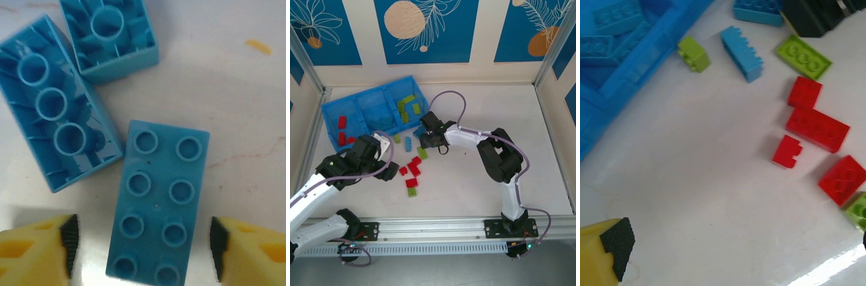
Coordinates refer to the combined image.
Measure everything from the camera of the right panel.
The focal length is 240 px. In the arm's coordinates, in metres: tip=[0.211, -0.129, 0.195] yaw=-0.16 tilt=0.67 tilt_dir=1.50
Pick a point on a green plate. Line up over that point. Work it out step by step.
Green plate: at (804, 56)
Where the gripper would land: (758, 206)
Error right in the picture ≈ 0.062 m
Error up in the picture ≈ 0.179 m
Picture right, in the arm's axes = (cos(yaw), sin(yaw)) = (cos(-0.16), sin(-0.16)) = (0.987, -0.159)
Picture up, in the arm's axes = (-sin(yaw), cos(yaw)) = (0.159, 0.987)
Move = error right · picture right + error up · picture up = 0.062 · (0.987, -0.159) + 0.179 · (0.159, 0.987) = (0.090, 0.167) m
Target = tip + move = (0.211, -0.129) + (0.090, 0.167) = (0.301, 0.038) m
Distance to move = √(0.090² + 0.167²) = 0.190 m
Lined up before moving (within 0.02 m)? 0.190 ≥ 0.02, so no
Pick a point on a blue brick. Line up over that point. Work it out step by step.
Blue brick: at (742, 54)
Where the gripper would land: (758, 206)
Error right in the picture ≈ -0.013 m
Error up in the picture ≈ 0.173 m
Picture right, in the arm's axes = (cos(yaw), sin(yaw)) = (cos(-0.16), sin(-0.16)) = (0.987, -0.159)
Picture up, in the arm's axes = (-sin(yaw), cos(yaw)) = (0.159, 0.987)
Move = error right · picture right + error up · picture up = -0.013 · (0.987, -0.159) + 0.173 · (0.159, 0.987) = (0.015, 0.173) m
Target = tip + move = (0.211, -0.129) + (0.015, 0.173) = (0.226, 0.044) m
Distance to move = √(0.015² + 0.173²) = 0.174 m
Lined up before moving (within 0.02 m)? 0.174 ≥ 0.02, so no
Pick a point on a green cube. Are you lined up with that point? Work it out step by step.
Green cube: at (694, 54)
Where the gripper would land: (758, 206)
Error right in the picture ≈ -0.069 m
Error up in the picture ≈ 0.178 m
Picture right, in the arm's axes = (cos(yaw), sin(yaw)) = (cos(-0.16), sin(-0.16)) = (0.987, -0.159)
Picture up, in the arm's axes = (-sin(yaw), cos(yaw)) = (0.159, 0.987)
Move = error right · picture right + error up · picture up = -0.069 · (0.987, -0.159) + 0.178 · (0.159, 0.987) = (-0.040, 0.187) m
Target = tip + move = (0.211, -0.129) + (-0.040, 0.187) = (0.171, 0.058) m
Distance to move = √((-0.040)² + 0.187²) = 0.191 m
Lined up (within 0.02 m)? 0.191 ≥ 0.02, so no
